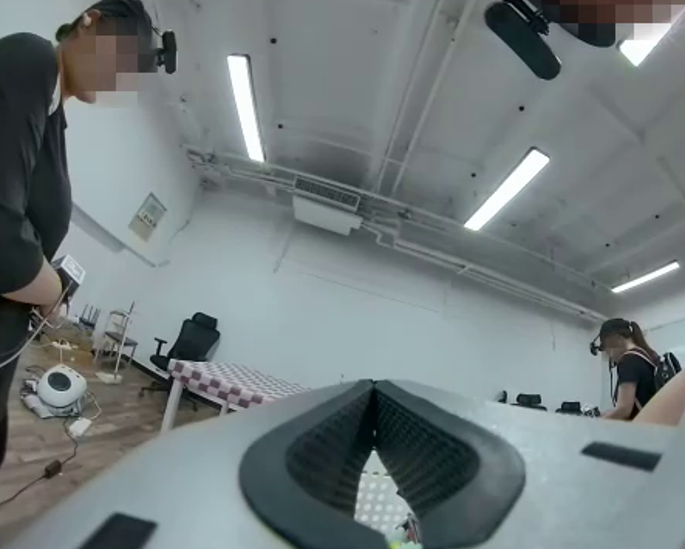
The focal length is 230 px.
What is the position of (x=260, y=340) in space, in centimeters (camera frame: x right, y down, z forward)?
(-109.6, 87.7, 301.0)

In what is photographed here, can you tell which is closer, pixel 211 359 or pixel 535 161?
pixel 535 161

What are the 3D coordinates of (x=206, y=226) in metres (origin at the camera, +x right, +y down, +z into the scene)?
(-2.153, -0.738, 3.447)

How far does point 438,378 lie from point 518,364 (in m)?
1.552

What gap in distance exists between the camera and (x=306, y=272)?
11.014 feet

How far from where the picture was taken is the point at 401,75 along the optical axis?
5.642ft

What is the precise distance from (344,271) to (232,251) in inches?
66.29

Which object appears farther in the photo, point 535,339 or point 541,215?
point 535,339

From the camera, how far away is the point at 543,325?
3322 mm

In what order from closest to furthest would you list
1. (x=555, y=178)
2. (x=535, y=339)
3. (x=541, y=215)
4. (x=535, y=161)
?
(x=535, y=161) → (x=555, y=178) → (x=541, y=215) → (x=535, y=339)

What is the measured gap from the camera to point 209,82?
6.784ft

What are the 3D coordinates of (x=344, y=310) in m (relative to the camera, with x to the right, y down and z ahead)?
(0.017, 0.495, 3.221)

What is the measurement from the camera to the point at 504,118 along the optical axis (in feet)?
5.842

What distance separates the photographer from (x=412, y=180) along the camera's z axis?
3.009m

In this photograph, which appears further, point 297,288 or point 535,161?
point 297,288

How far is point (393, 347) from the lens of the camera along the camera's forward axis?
3.085m

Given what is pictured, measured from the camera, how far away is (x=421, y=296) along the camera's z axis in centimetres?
335.0

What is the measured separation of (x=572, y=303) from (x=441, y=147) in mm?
3457

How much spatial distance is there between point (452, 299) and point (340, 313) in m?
1.742

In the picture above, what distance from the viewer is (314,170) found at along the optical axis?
324.1 cm

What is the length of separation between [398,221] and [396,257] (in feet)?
2.238

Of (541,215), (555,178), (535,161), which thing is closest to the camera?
(535,161)

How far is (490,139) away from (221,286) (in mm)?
3920
